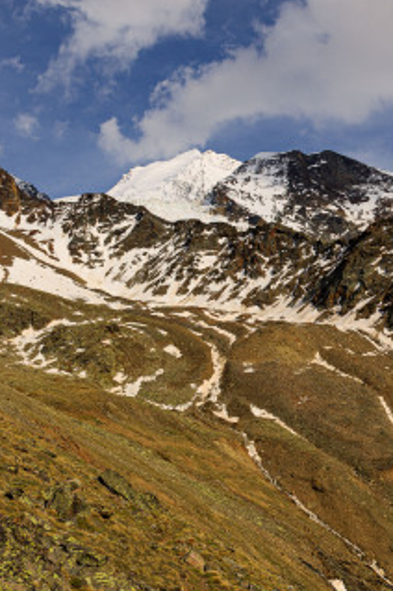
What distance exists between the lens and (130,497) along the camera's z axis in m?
35.1

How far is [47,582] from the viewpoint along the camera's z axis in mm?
18846

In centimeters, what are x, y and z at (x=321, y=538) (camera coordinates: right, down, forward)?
(1197, 2383, 5089)

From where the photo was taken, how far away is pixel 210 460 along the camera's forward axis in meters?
62.9

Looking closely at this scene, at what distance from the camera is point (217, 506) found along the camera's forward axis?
47.3 metres

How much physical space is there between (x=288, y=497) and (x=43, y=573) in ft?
153

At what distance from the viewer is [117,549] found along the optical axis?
85.9 feet

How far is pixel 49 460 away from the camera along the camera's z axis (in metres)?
34.2

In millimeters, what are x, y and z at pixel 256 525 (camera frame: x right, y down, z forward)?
(5344, 20721, 47294)

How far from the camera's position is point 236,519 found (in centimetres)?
4596

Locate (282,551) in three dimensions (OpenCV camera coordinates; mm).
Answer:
(6973, 21119, 43048)

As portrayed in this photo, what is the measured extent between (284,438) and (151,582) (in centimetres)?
5446

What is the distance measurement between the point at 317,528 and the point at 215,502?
12.6 meters

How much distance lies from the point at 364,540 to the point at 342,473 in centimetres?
1243

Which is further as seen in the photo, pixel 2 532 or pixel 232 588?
pixel 232 588

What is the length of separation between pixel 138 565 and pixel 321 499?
39880 mm

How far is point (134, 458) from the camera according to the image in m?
49.9

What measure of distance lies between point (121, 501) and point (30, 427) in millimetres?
12190

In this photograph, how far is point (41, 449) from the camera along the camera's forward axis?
3600cm
